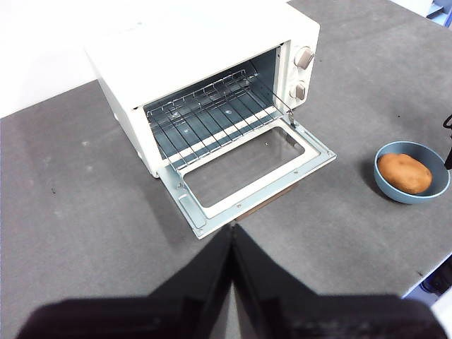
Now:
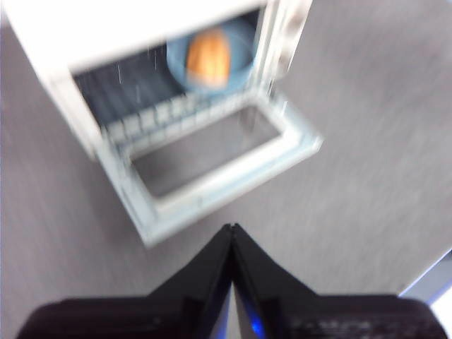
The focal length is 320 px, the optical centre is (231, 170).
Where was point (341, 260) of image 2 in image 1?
[364, 250]
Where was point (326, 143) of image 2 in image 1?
[343, 157]
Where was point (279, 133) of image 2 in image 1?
[300, 151]
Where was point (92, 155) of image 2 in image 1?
[153, 174]
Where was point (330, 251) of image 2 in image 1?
[353, 243]
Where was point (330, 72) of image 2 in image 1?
[342, 101]
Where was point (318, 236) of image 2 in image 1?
[342, 231]
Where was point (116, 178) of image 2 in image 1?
[172, 190]
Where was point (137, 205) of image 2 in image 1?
[189, 208]
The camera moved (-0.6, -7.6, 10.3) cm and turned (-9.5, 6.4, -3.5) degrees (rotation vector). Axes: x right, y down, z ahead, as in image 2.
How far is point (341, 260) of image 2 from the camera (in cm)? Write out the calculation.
Match in image 1: (364, 250)
Lens distortion: small
Without the rotation = (364, 250) rotated by (9.5, -6.4, 3.5) degrees = (318, 200)
Parallax in y = 200 - 260 = -60 px
Pixels from centre = 200 - 170 = 30 px
Depth = (focal length × move down - pixels from centre × move ahead) / parallax = (320 × (-7.6) - 30 × 10.3) / (-60) = (-2432 - 309) / (-60) = -2741 / (-60) = 45.7 cm
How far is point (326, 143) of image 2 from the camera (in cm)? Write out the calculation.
Match in image 1: (343, 157)
Lens distortion: small
Without the rotation = (343, 157) rotated by (9.5, -6.4, 3.5) degrees = (308, 110)
Parallax in y = 110 - 143 = -33 px
Pixels from centre = 110 - 170 = -60 px
Depth = (focal length × move down - pixels from centre × move ahead) / parallax = (320 × (-7.6) - (-60) × 10.3) / (-33) = (-2432 - (-618)) / (-33) = -1814 / (-33) = 55.0 cm
